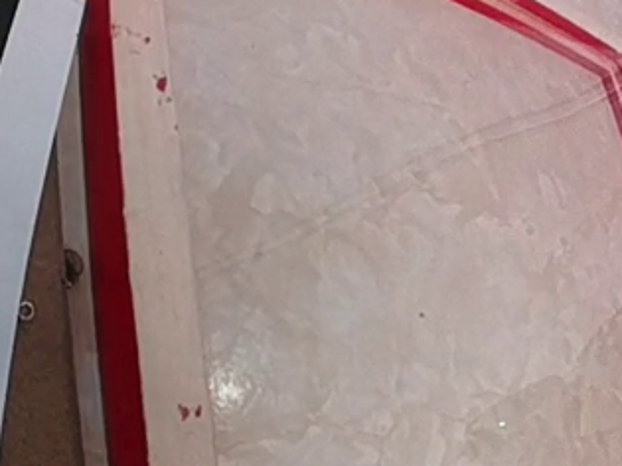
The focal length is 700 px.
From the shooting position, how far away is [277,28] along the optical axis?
22.2cm

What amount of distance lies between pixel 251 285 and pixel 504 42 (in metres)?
0.209

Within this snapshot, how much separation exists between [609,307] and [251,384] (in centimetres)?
20.1

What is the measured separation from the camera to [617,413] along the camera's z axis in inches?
10.91

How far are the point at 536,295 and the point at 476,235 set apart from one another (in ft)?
0.125

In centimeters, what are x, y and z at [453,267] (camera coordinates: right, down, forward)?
(4.8, 1.1, 23.4)

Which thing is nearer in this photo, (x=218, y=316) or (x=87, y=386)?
(x=87, y=386)

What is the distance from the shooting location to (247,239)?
18.4 cm

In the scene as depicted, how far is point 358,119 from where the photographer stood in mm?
230

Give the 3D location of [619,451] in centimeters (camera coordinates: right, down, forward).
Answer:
(13.4, 8.8, 27.0)

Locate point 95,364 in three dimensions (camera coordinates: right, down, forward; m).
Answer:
(-0.046, 0.028, 0.143)

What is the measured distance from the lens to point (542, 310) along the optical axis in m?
0.261

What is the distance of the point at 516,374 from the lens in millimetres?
238

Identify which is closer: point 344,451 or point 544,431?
point 344,451

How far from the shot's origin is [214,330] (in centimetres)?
16.7

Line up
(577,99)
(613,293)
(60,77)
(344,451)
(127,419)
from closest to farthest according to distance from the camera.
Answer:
1. (127,419)
2. (60,77)
3. (344,451)
4. (613,293)
5. (577,99)

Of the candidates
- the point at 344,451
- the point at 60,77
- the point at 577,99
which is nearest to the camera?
the point at 60,77

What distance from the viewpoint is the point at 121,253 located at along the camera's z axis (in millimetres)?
139

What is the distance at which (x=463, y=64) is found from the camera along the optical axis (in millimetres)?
288

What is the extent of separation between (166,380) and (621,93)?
362mm

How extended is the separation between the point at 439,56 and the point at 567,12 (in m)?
0.153

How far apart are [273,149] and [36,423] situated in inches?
4.12

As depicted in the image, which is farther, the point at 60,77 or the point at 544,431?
the point at 544,431
